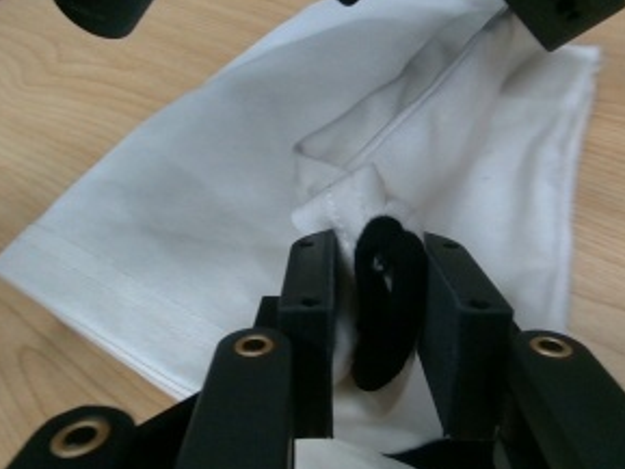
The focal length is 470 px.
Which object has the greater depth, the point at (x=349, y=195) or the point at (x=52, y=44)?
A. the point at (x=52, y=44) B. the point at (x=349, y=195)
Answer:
A. the point at (x=52, y=44)
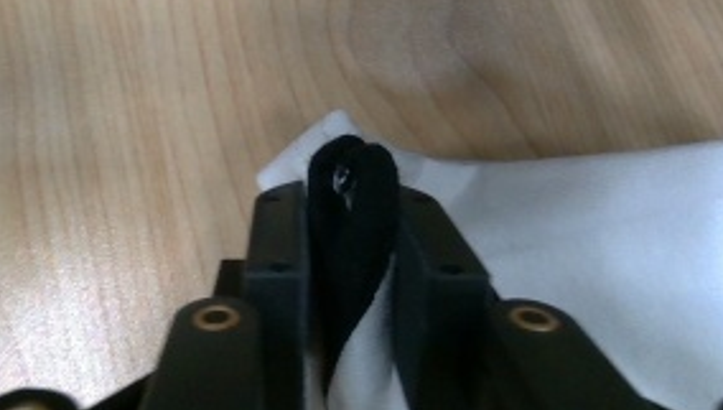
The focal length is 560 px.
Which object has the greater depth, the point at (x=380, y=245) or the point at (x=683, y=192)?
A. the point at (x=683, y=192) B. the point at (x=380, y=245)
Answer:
A. the point at (x=683, y=192)
